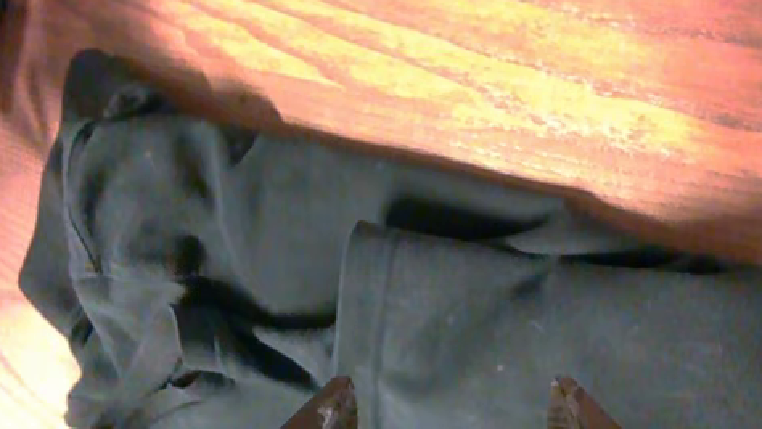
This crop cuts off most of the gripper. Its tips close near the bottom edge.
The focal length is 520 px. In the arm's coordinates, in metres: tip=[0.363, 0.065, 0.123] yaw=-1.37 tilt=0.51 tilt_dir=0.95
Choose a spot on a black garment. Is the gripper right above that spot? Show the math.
Black garment: pixel (213, 285)
Spot straight below the gripper: (555, 304)
Gap right in the image ≈ -0.170 m
Gap up in the image ≈ -0.005 m, ignoring height (the point only appears above the landing spot because of the viewpoint)
Image right, in the arm's axes = (cos(yaw), sin(yaw)) = (cos(-1.37), sin(-1.37)) = (0.199, -0.980)
Image up, in the arm's axes = (-sin(yaw), cos(yaw)) = (0.980, 0.199)
Move = gap right · image right + gap up · image up = -0.170 · (0.199, -0.980) + (-0.005) · (0.980, 0.199) = (-0.039, 0.166) m
Goal = tip + move = (0.363, 0.065) + (-0.039, 0.166) = (0.324, 0.231) m
Distance to move = √((-0.039)² + 0.166²) = 0.171 m
Lined up (within 0.02 m)? 0.171 ≥ 0.02, so no
